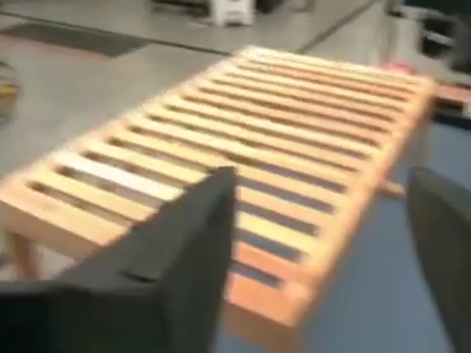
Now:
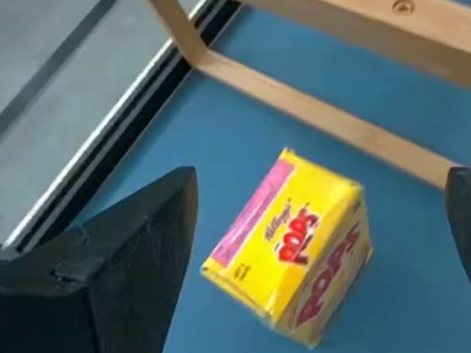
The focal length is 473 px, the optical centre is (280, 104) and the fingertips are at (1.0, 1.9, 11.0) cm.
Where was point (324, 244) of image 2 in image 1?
out of view
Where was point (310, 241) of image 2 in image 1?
out of view
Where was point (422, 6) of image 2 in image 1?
[237, 283]
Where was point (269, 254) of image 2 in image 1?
out of view
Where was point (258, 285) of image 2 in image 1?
out of view
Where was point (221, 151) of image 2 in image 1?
out of view
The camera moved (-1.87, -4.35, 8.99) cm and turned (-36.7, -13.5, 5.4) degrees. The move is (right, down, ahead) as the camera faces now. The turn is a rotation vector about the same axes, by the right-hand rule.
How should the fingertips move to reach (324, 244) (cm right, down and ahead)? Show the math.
Same point in image 1: out of view, so can't triangulate
Depth ≈ 20.0 cm
Right of the camera = (x - centre x) · depth / focal length = (324 - 280) · 20.0 / 473 = 1.9 cm
Down from the camera = (y - centre y) · depth / focal length = (244 - 104) · 20.0 / 473 = 5.9 cm
Offset = (right, down, depth) - fingertips = (1.9, 5.9, 20.0) - (1.0, 1.9, 11.0) = (0.9, 4.0, 9.0) cm
Would the fingertips close on that exact spot? no
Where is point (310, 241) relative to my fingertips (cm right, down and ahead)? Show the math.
Same point in image 1: out of view, so can't triangulate
Depth ≈ 19.7 cm
Right of the camera = (x - centre x) · depth / focal length = (310 - 280) · 19.7 / 473 = 1.2 cm
Down from the camera = (y - centre y) · depth / focal length = (241 - 104) · 19.7 / 473 = 5.7 cm
Offset = (right, down, depth) - fingertips = (1.2, 5.7, 19.7) - (1.0, 1.9, 11.0) = (0.2, 3.8, 8.7) cm
Would the fingertips close on that exact spot? no
